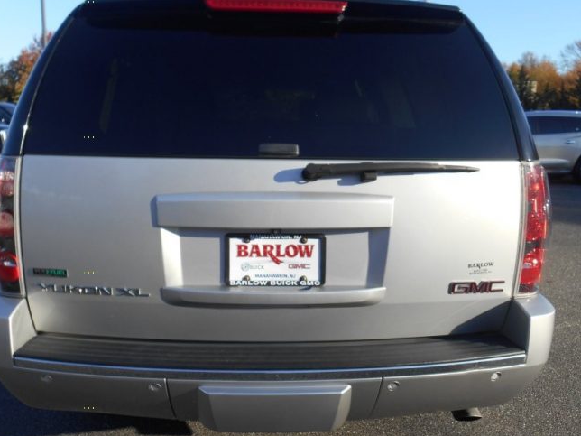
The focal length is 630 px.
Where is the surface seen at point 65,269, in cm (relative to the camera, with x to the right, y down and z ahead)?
(-91, 21, 252)

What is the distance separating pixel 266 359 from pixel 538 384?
2.21 m

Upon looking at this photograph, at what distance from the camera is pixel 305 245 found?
2544 mm

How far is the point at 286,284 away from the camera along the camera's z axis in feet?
8.46

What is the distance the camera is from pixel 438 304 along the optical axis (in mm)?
2648

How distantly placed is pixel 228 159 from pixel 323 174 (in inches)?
14.9

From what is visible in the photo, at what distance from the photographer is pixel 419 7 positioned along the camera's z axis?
285 cm

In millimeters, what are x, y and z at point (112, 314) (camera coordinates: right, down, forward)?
(-733, 397, 2574)

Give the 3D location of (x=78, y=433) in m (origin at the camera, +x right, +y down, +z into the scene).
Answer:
(-1.10, 1.12, 3.24)

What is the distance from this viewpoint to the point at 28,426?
3288 mm

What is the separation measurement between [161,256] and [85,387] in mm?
584

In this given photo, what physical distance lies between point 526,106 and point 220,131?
42891mm

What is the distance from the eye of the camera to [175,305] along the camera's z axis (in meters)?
2.55

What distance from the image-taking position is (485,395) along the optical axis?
261 centimetres

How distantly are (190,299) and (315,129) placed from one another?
85 cm

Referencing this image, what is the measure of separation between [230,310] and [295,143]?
726 millimetres

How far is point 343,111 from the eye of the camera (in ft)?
8.81

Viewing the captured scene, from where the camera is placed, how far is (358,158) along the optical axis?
2528 millimetres
